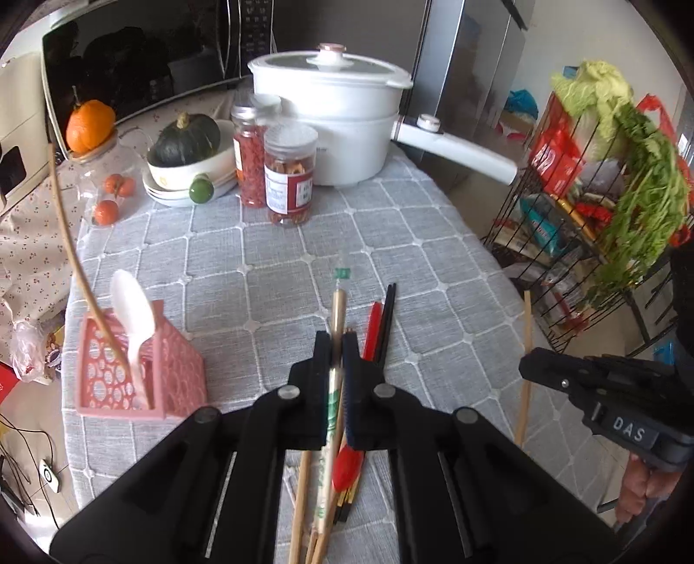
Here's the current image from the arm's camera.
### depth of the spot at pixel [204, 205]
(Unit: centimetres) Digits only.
33.9

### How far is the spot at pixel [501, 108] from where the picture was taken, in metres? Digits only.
0.856

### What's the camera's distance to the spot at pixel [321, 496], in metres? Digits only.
0.158

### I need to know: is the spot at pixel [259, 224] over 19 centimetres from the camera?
Yes.

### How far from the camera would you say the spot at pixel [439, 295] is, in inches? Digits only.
11.5

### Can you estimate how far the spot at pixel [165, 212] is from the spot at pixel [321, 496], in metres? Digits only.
0.393

